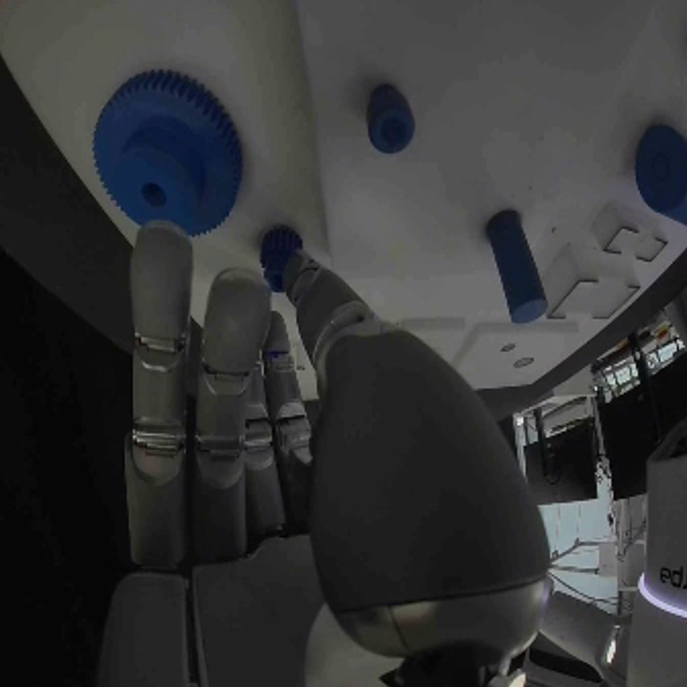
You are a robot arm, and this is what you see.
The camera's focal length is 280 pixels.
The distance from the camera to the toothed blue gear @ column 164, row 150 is 72 millimetres.
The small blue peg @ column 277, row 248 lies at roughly 126 millimetres from the camera.
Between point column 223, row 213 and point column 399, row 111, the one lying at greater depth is point column 223, row 213.
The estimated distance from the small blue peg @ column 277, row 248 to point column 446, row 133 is 83 millimetres.
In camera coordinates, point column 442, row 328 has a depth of 205 millimetres.
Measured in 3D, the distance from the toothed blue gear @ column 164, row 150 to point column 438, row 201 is 103 millimetres.
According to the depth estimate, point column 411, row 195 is 103 millimetres from the camera.
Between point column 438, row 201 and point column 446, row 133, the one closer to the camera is point column 446, row 133.
